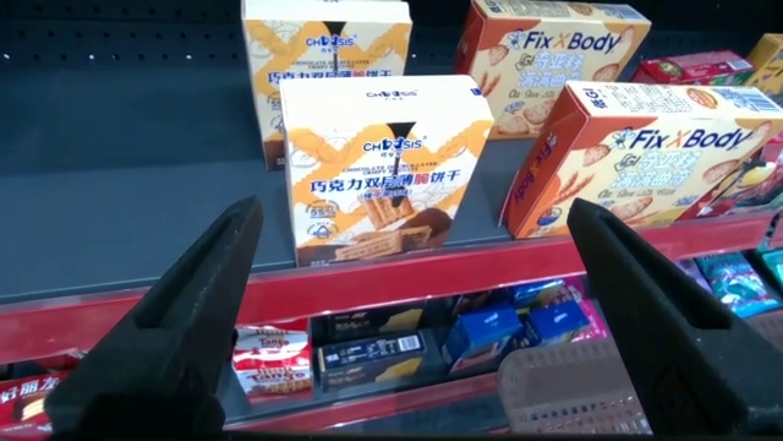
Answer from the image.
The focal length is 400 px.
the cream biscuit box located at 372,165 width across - 12 centimeters
